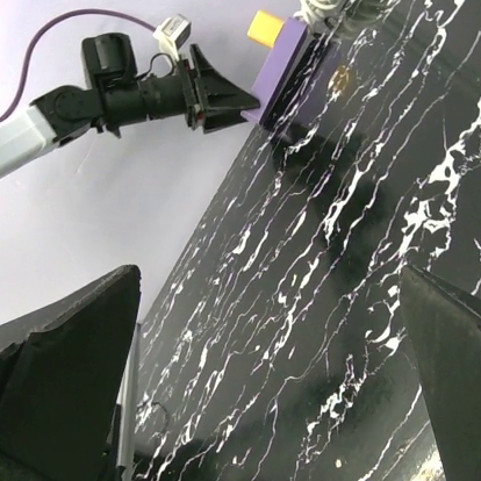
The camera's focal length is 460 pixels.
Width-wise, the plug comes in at 4 cm.
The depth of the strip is 65 cm.
